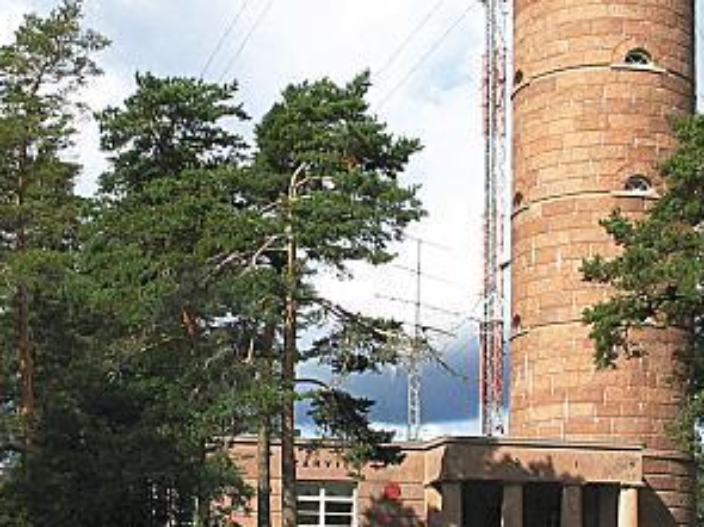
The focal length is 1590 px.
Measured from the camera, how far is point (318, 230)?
32231 millimetres

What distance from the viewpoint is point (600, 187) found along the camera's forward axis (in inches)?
2126

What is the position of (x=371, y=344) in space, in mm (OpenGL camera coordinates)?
(401, -1722, -33684)

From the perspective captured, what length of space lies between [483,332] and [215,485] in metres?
32.4

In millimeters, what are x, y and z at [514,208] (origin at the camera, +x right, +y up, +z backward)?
(5794, 1960, -57114)

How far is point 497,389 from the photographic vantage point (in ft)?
215

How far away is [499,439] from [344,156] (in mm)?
19547

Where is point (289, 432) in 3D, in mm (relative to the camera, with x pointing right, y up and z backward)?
(-1321, -3603, -33679)

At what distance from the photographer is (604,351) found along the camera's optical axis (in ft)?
138

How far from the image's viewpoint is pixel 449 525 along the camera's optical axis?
2002 inches

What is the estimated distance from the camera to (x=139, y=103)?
3806 centimetres

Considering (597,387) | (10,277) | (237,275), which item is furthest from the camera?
(597,387)

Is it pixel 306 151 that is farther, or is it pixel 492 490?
pixel 492 490

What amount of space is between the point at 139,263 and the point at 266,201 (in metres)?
3.38

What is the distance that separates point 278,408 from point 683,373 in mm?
16691

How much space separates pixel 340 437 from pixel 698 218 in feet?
39.7

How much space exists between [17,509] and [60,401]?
106 inches

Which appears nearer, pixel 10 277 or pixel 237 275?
pixel 237 275

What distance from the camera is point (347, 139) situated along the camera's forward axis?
112ft

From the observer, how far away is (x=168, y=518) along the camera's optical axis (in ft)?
117

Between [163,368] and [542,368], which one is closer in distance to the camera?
[163,368]

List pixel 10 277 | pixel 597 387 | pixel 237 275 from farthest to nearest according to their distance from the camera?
pixel 597 387 → pixel 10 277 → pixel 237 275

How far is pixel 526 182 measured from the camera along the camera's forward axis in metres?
56.1
